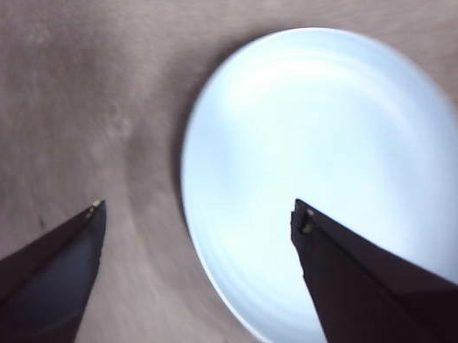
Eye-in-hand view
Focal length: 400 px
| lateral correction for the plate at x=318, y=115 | right |
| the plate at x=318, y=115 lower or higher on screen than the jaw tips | higher |
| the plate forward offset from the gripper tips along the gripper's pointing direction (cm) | 14 |
